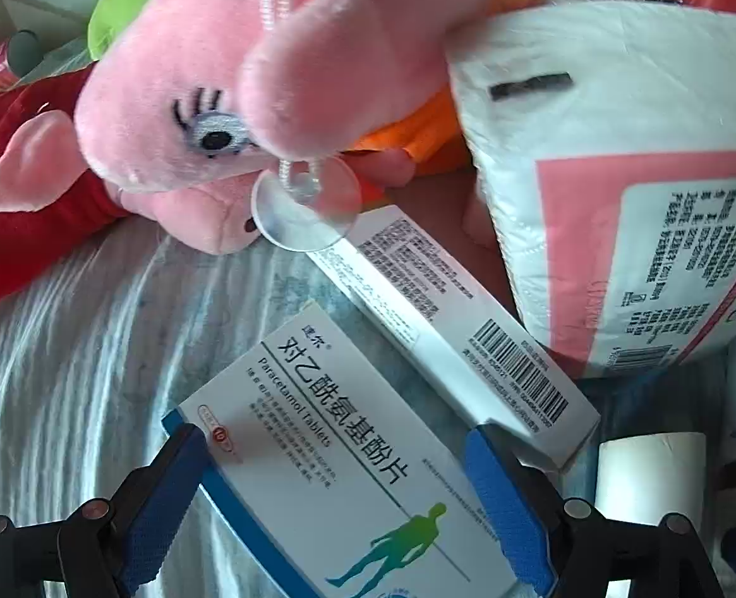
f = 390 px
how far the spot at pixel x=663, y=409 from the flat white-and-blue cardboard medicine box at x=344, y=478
about 150 mm
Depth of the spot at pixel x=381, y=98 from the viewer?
about 63 mm
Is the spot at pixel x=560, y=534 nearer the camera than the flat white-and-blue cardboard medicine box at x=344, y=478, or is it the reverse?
the spot at pixel x=560, y=534
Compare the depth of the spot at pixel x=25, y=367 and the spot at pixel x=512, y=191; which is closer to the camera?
the spot at pixel x=512, y=191
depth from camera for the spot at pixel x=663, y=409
about 139 mm
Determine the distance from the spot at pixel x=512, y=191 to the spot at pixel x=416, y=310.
about 59 mm
